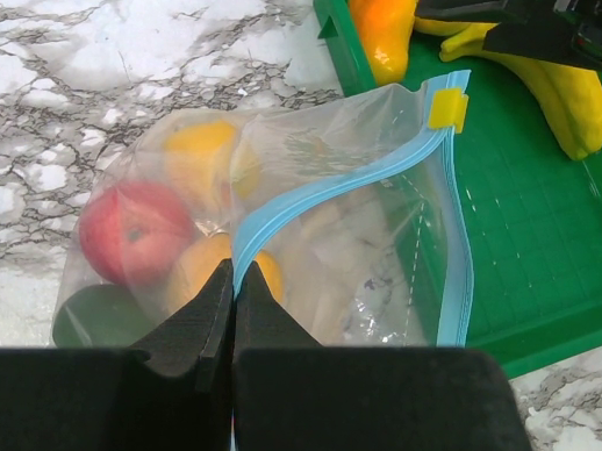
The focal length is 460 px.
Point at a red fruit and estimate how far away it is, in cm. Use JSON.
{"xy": [136, 227], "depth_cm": 28.0}
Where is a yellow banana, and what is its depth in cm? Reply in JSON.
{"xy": [571, 95], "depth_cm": 38.8}
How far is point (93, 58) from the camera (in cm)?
38.6
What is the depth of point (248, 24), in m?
0.42
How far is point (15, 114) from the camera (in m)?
0.36
